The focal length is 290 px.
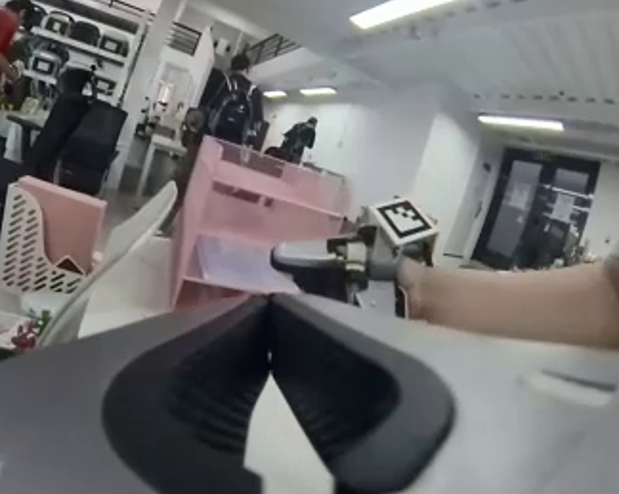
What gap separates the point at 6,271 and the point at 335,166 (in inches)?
202.24

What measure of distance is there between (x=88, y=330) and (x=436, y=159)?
4.659 metres

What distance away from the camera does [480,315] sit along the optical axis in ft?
1.016

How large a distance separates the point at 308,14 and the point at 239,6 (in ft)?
2.934

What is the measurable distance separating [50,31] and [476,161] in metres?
6.519

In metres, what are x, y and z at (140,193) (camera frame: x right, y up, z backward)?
(-1.906, 0.524, -2.893)

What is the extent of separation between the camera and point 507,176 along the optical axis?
17.698 ft

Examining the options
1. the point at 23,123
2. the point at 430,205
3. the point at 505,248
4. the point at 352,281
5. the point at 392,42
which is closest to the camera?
the point at 352,281

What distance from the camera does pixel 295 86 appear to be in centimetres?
514.3

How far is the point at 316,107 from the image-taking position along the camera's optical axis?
5.556 meters

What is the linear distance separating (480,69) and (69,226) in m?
4.283

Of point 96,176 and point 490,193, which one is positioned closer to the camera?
point 96,176

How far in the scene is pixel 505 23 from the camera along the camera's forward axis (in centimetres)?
181.0

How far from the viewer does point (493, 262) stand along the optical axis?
569.7 centimetres

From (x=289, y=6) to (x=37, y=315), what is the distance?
12.615 ft

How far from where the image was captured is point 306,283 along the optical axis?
357mm

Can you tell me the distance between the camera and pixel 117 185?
9.294ft

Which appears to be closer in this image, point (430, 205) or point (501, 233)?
point (430, 205)

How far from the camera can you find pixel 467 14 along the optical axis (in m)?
2.014

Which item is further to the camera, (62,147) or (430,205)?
(430,205)

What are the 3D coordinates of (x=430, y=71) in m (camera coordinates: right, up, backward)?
(1.830, 2.358, -3.503)

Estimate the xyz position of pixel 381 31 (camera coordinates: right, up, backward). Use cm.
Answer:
(97.5, 251.0, -282.5)

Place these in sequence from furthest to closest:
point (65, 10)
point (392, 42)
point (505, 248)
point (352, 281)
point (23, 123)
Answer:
point (505, 248), point (392, 42), point (65, 10), point (23, 123), point (352, 281)
